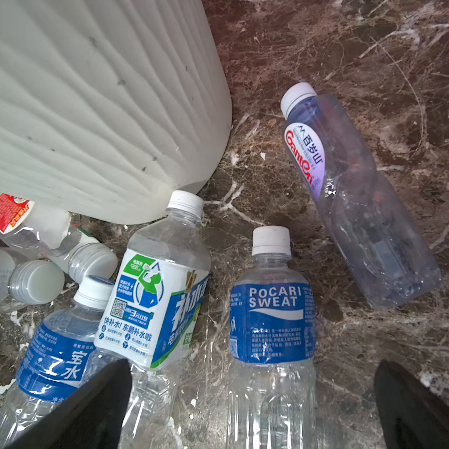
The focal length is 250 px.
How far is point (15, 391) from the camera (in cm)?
20.0
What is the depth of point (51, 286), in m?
0.258
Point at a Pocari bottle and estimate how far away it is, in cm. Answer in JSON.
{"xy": [272, 337], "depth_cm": 16.2}
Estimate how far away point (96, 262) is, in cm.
24.3
